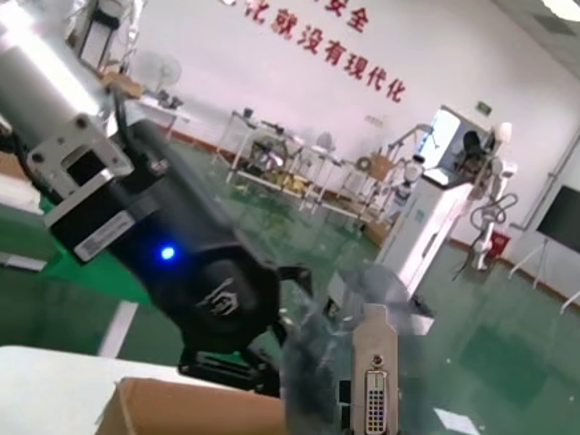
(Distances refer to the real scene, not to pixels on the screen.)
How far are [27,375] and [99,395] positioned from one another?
9.9cm

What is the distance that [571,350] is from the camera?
5.013 metres

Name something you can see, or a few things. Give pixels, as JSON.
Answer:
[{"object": "bracket", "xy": [375, 397]}]

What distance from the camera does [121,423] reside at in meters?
0.514

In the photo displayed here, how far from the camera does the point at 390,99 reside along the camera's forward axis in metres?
6.408

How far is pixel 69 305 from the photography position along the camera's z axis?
2351 millimetres

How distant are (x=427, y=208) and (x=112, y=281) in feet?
7.263

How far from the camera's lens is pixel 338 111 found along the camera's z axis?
6306 mm

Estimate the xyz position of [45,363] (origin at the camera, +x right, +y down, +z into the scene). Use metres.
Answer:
(-0.357, 0.216, 0.790)

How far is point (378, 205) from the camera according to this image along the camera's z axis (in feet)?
20.845

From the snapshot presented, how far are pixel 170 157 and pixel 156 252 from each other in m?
0.059

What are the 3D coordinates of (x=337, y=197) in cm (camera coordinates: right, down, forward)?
(58.6, -23.8, 637.1)

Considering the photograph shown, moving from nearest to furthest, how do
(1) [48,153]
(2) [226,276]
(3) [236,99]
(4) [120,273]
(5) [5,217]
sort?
(1) [48,153] < (2) [226,276] < (4) [120,273] < (5) [5,217] < (3) [236,99]

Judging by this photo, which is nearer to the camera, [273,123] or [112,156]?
[112,156]

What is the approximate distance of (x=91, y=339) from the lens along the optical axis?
7.124 feet

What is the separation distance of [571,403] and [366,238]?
2857mm

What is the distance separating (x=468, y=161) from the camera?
10.871 feet

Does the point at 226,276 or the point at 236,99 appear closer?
the point at 226,276
